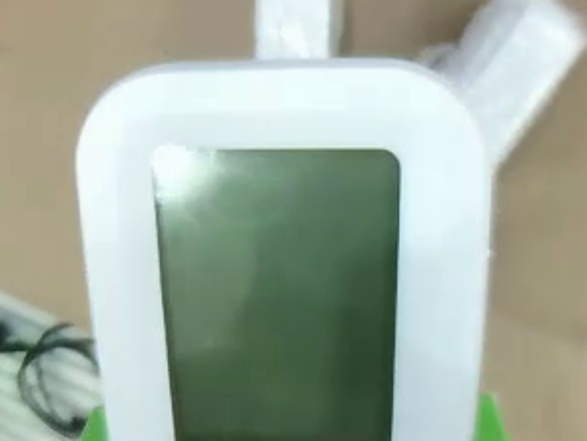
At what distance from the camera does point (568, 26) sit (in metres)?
0.46

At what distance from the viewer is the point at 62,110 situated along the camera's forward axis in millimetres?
618

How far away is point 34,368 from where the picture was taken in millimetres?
849

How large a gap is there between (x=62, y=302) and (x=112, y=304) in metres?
0.60

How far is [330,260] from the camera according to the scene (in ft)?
0.35

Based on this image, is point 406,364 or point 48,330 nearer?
point 406,364

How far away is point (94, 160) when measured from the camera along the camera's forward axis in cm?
10.7

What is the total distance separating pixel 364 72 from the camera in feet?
0.33

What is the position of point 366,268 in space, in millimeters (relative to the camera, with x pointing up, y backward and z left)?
(-7, -107, -11)

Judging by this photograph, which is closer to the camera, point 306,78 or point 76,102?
point 306,78

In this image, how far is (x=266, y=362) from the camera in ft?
0.37

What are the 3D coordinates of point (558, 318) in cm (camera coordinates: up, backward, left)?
(-8.4, -59.8, -22.9)

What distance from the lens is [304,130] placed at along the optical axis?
0.338ft

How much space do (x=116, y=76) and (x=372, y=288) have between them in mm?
537

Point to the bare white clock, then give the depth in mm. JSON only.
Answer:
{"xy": [278, 332], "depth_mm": 110}

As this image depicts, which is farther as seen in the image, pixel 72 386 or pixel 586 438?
pixel 72 386

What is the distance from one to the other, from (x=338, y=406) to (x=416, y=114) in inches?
1.85

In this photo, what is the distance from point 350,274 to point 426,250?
0.039ft
